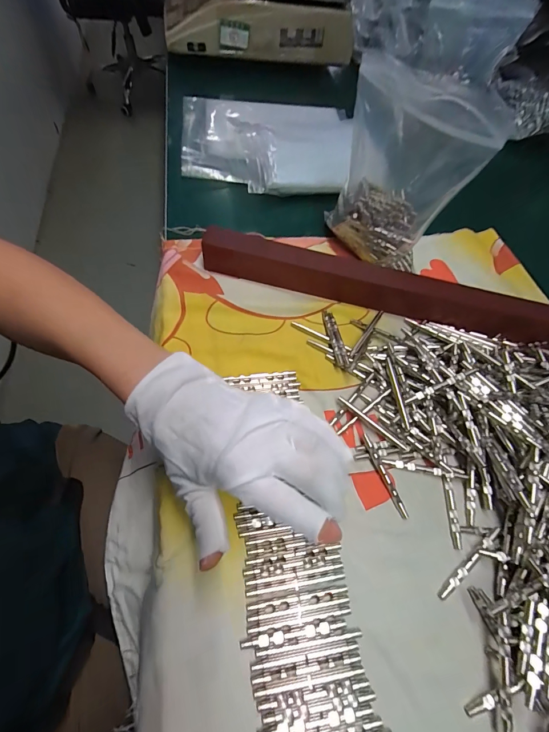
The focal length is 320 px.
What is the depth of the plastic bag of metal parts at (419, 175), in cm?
31.8
